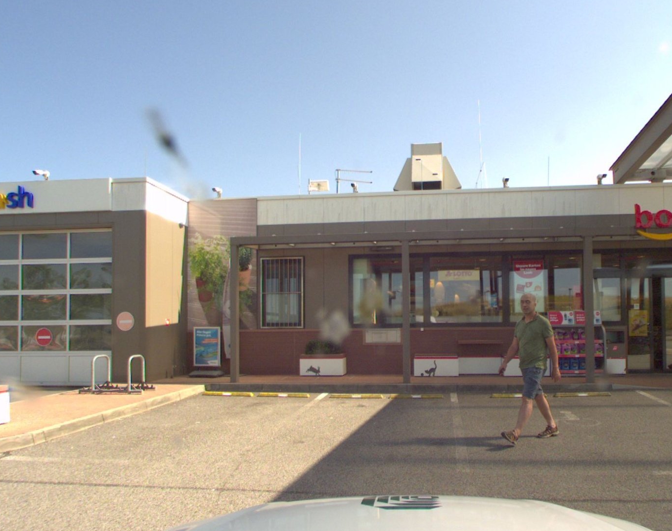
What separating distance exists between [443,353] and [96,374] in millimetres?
7836

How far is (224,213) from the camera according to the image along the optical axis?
12.5 m

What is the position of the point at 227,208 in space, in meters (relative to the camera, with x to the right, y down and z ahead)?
(-2.62, -1.35, 12.51)

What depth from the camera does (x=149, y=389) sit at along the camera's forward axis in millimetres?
9305

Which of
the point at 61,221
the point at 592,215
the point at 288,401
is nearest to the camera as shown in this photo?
the point at 288,401

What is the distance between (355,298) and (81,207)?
6275 millimetres

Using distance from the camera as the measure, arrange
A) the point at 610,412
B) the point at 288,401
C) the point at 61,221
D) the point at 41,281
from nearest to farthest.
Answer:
the point at 610,412
the point at 288,401
the point at 61,221
the point at 41,281

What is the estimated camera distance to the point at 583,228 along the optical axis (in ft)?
29.8

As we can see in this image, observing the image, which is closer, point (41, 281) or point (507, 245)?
point (507, 245)

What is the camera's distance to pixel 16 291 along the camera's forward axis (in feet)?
45.8

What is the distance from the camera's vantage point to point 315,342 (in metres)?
11.3

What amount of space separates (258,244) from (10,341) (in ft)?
26.2

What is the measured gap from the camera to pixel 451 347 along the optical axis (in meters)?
10.9

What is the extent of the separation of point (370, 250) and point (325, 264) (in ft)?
3.77

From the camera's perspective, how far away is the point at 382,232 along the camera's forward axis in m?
11.6

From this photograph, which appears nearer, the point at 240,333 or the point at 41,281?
the point at 240,333

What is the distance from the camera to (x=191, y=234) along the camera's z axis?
41.4 feet

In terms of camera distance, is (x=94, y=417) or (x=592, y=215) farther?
(x=592, y=215)

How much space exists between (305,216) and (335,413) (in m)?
5.91

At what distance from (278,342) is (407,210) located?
4483 mm

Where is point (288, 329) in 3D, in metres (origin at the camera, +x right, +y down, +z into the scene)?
(-1.09, 1.57, 11.73)

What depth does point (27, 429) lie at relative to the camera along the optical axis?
616 cm

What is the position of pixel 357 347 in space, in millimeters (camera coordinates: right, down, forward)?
(554, 1967, 11357)
